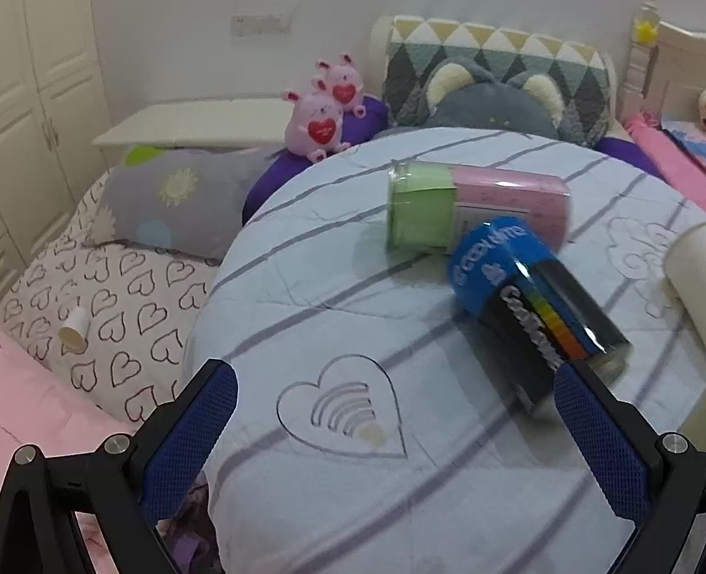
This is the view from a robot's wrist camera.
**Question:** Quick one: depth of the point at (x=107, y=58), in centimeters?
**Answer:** around 127.5 cm

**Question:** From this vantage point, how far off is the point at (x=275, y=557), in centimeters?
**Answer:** around 14.3 cm

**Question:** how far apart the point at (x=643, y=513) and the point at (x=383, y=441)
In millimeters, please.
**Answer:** around 139 mm

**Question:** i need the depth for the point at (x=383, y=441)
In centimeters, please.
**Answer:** around 18.0 cm

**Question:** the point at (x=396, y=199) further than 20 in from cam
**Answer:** no

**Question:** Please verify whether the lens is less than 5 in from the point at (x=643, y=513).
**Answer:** yes

